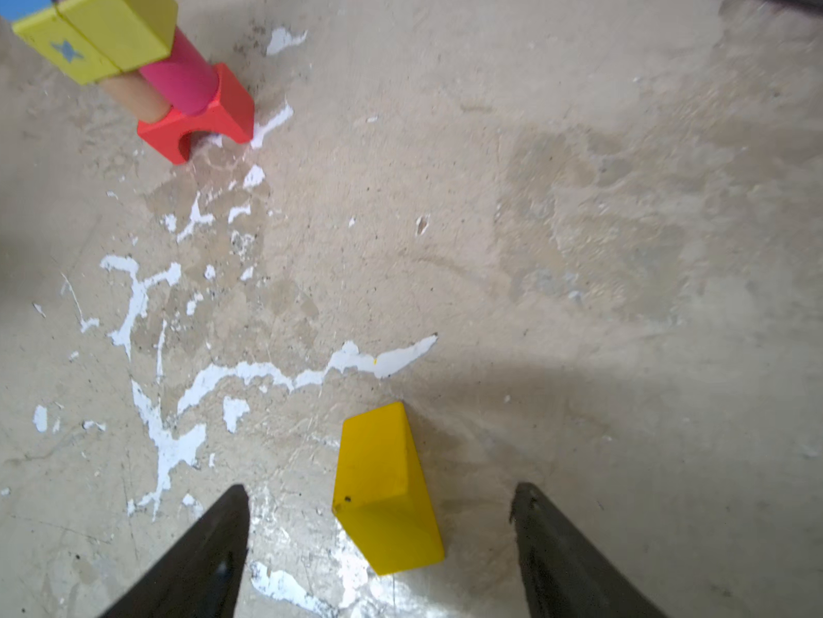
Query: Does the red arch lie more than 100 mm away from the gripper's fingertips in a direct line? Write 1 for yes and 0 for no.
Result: 1
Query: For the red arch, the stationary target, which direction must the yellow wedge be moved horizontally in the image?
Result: left
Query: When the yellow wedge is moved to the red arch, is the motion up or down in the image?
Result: up
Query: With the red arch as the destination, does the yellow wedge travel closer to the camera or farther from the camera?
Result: farther
